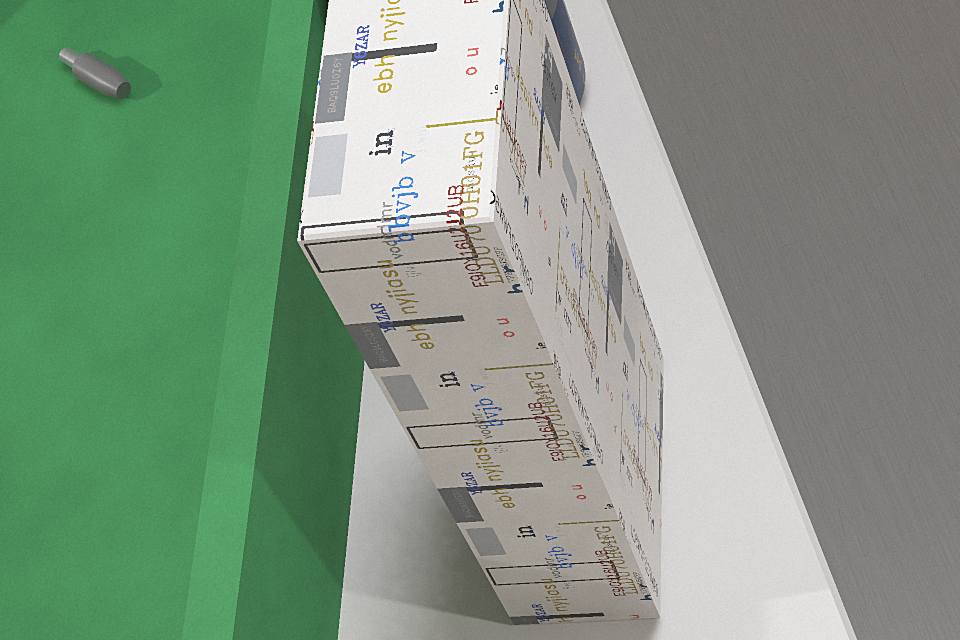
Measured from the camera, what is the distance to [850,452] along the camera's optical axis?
1.584 m

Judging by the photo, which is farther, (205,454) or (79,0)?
(79,0)

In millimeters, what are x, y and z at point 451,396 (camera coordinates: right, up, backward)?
(-6, -17, -460)

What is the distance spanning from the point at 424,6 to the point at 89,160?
286 millimetres

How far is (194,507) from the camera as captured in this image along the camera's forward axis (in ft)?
1.995

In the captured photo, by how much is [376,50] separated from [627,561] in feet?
0.533

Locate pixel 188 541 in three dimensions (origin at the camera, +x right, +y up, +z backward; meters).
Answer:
(-0.086, -0.065, -0.602)

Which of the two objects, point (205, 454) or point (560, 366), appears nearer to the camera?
point (560, 366)

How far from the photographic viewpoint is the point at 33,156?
703 mm

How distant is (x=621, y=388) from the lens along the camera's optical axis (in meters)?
0.525

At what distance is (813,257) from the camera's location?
1689mm

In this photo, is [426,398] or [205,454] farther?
[205,454]

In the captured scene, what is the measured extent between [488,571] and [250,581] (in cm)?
6.4

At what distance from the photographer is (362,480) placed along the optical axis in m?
0.602

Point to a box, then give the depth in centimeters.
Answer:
(493, 294), 42.4 centimeters

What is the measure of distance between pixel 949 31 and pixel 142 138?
1220mm

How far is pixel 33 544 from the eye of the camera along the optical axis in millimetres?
615

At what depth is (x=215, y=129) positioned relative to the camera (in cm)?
68.8
